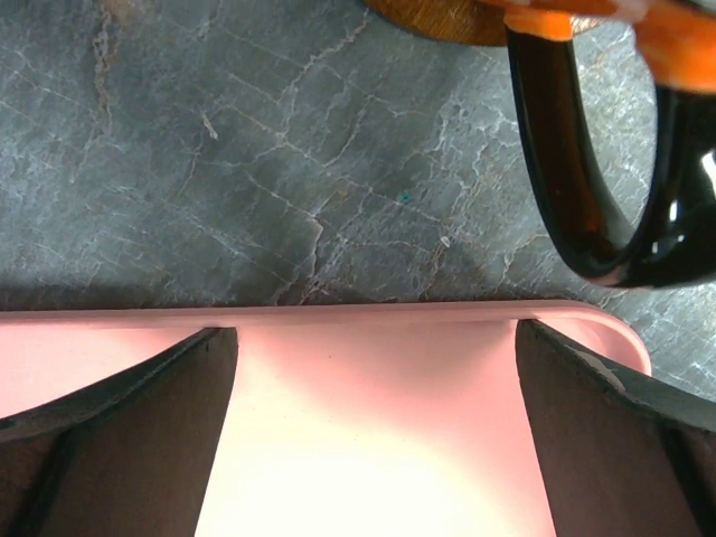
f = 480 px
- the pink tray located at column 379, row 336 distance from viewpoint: 0.156m
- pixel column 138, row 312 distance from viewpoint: 0.152m
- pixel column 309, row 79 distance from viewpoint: 0.122m
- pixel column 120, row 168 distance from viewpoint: 0.133m
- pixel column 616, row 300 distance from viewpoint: 0.152m
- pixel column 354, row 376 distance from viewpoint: 0.163m
